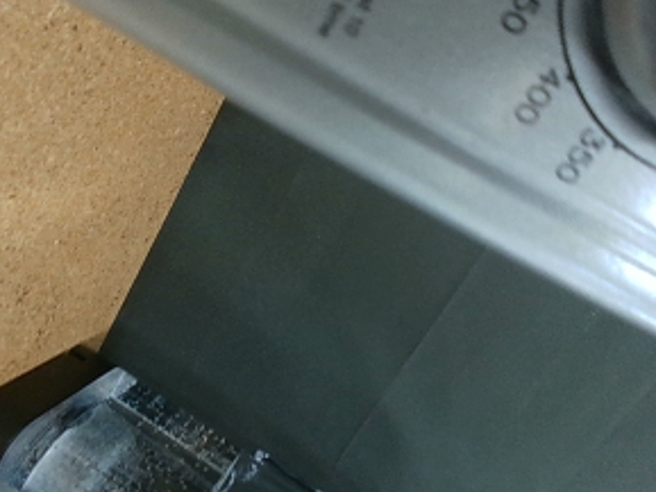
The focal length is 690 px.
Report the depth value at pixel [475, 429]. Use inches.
17.9 inches.
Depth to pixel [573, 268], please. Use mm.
82 millimeters.
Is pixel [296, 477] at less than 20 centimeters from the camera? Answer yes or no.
No.
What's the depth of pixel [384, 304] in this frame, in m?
0.454 meters.
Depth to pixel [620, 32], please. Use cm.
7.1 centimeters.
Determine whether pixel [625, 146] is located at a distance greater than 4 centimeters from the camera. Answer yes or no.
Yes.
